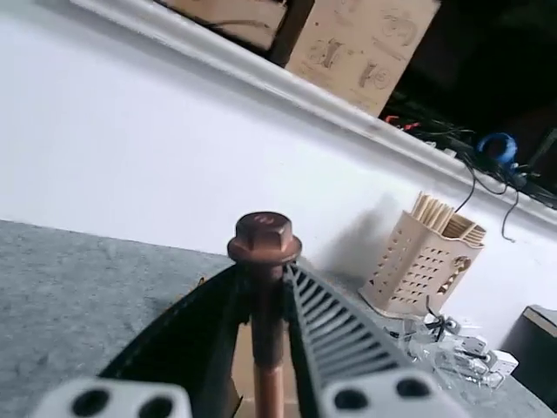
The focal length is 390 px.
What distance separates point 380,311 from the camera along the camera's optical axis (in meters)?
0.623

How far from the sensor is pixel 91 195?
1.488 feet

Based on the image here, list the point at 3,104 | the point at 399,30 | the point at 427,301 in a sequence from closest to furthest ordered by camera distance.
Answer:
the point at 3,104 → the point at 399,30 → the point at 427,301

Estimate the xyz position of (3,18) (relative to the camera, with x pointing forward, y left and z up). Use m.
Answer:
(0.352, 0.249, 0.174)

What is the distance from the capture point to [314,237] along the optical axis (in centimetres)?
63.8

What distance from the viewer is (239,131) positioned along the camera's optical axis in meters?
0.504

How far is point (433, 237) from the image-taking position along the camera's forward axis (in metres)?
0.590

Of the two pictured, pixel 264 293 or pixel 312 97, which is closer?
pixel 264 293

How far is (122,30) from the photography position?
40.0 cm

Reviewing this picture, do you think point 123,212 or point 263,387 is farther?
point 123,212

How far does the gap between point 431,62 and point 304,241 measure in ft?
1.476

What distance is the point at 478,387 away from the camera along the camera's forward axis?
1.746 feet

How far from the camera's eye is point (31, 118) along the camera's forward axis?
15.56 inches

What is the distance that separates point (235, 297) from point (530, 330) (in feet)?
3.907

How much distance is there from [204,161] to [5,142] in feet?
0.680

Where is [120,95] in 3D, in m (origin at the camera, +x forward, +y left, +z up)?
(0.423, 0.169, 0.124)

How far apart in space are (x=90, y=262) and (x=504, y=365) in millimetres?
559

